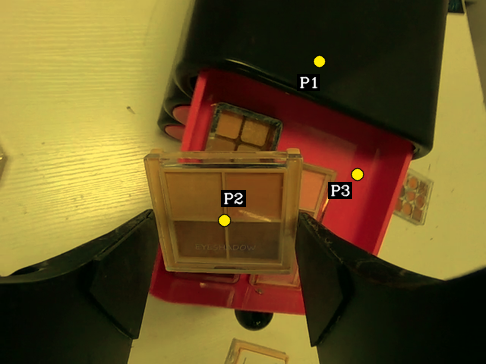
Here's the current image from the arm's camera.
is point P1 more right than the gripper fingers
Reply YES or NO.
YES
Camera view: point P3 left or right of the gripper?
right
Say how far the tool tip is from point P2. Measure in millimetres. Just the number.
17
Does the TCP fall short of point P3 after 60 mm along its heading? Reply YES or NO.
YES
